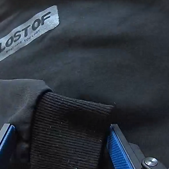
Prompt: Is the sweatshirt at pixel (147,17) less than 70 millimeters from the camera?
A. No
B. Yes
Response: A

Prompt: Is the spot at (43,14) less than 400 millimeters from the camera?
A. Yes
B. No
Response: A

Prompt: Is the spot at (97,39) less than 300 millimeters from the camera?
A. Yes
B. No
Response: A

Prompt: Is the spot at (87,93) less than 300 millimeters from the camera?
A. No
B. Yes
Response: B

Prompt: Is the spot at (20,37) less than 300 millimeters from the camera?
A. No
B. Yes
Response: B

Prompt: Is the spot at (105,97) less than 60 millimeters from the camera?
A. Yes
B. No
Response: B

